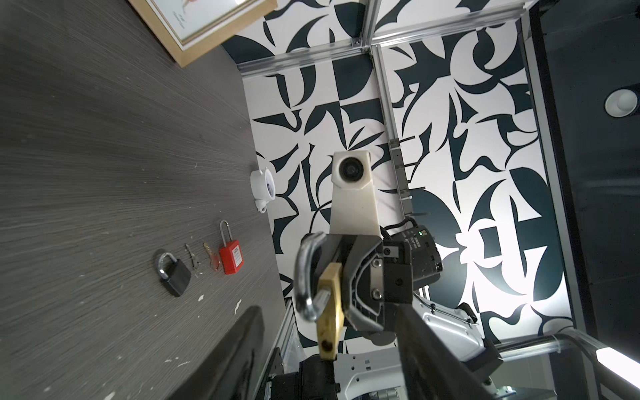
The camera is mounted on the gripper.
### To make the red padlock seen at (230, 252) as far from the camera as the black padlock seen at (174, 274), which way would the red padlock seen at (230, 252) need to move, toward the camera or away from the camera?
toward the camera

### If a robot cleared objects in order of distance from the camera, farthest first, would the red padlock seen at (230, 252) be cleared before the black padlock seen at (174, 274)?
yes

### Which direction, right or left, do you sweep the black padlock seen at (174, 274) to get it farther from the gripper, as the camera sees it?
left

